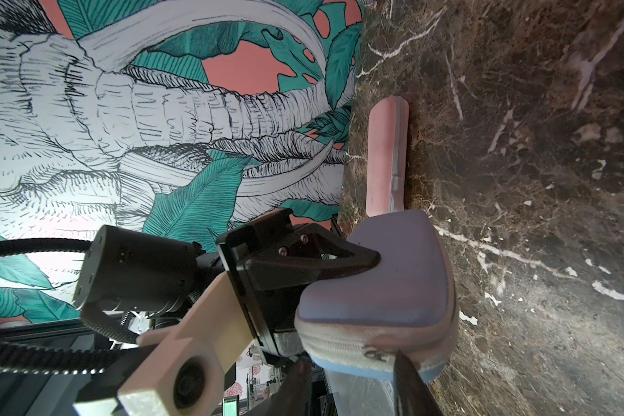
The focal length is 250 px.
### The closed pink sleeve, left of the hand or right of it? Format: JSON
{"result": "right"}

### From the fingertips, how far forward (along the gripper axis) is the closed pink sleeve in cm? Format: JSON
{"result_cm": 31.5}

### Going by the picture from the wrist, should the gripper shift up or shift down to point at the closed pink sleeve? Format: JSON
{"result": "up"}

